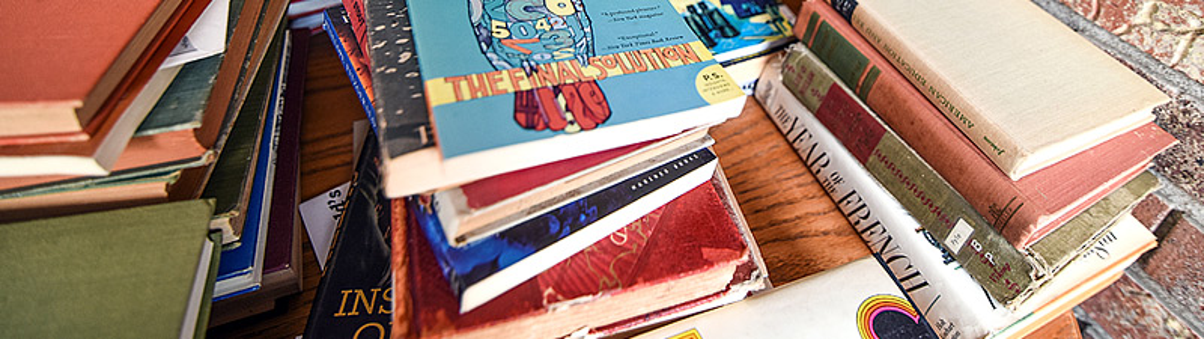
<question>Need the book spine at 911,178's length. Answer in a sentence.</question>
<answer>I make the book spine at 911,178 about 7.7 inches.</answer>
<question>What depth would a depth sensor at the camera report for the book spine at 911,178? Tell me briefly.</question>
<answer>Approximately 15.8 inches.</answer>
